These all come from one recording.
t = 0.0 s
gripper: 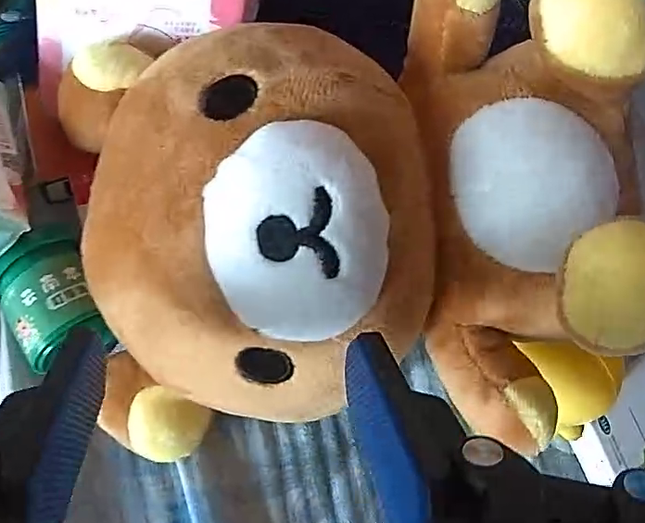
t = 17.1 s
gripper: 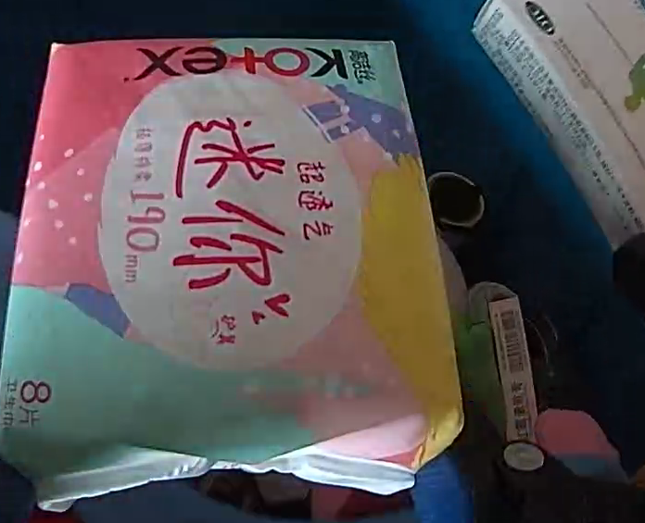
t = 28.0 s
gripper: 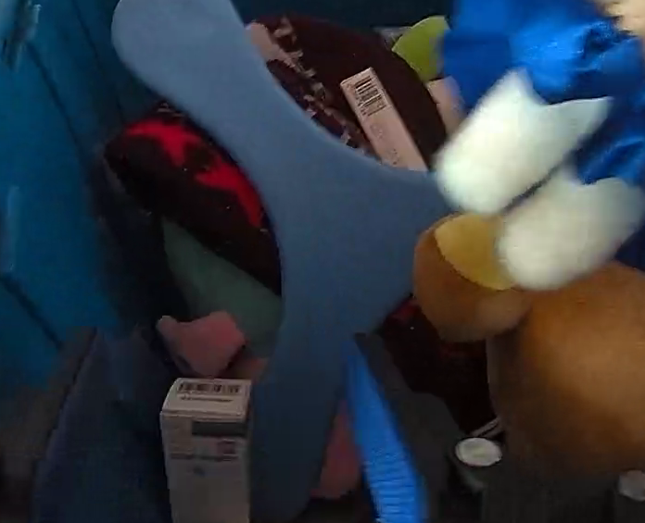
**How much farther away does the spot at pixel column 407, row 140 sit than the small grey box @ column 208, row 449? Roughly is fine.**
Approximately 6 cm.

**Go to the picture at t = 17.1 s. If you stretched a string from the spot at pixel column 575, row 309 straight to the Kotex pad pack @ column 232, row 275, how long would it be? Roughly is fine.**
~30 cm

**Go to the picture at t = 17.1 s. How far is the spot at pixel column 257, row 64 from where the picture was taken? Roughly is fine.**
About 9 cm from the camera.

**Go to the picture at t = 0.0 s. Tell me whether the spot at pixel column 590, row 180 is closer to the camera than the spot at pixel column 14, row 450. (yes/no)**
No

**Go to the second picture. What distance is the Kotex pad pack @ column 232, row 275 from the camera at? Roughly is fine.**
Roughly 8 cm from the viewpoint.

